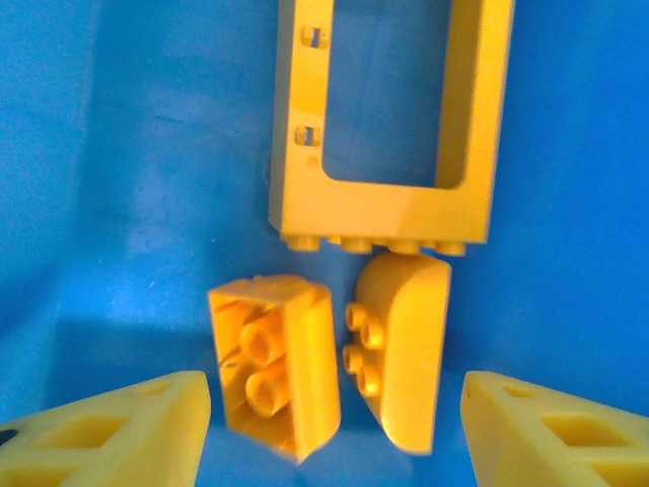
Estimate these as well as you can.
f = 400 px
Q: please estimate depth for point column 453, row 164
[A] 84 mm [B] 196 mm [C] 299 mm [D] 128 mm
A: D
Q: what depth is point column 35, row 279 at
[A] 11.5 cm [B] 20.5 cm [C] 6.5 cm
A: A
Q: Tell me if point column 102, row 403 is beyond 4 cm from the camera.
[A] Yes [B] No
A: A
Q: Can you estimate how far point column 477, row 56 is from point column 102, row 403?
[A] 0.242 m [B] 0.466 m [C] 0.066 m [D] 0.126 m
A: D
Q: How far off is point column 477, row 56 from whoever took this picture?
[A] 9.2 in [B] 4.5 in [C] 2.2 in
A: B
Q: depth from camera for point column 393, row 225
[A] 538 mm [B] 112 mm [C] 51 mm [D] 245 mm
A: B
